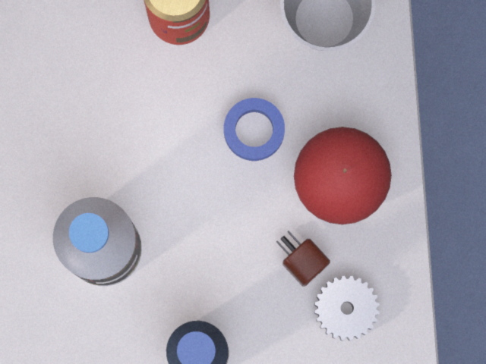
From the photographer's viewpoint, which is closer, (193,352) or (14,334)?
(193,352)

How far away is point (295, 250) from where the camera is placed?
73.86 inches

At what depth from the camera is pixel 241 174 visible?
1.918 metres

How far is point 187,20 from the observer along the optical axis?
1.809m

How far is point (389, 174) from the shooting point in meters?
1.867

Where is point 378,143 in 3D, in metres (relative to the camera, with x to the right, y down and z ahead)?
(0.113, -0.032, 1.873)

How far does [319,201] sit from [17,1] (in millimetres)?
319

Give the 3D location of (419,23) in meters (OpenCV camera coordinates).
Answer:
(0.208, -0.188, 2.642)

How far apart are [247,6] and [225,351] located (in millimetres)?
319

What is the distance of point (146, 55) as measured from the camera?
6.323ft

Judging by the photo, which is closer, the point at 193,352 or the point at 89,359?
the point at 193,352

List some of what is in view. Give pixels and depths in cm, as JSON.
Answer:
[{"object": "plug", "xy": [304, 260], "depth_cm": 187.4}, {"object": "bottle", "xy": [97, 241], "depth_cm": 171.4}]

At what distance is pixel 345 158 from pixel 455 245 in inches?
31.34

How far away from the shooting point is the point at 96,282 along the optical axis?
183.8 cm

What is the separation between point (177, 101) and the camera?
1924 mm

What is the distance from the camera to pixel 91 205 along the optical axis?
1.760 meters

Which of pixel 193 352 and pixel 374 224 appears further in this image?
pixel 374 224

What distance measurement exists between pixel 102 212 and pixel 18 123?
0.204m
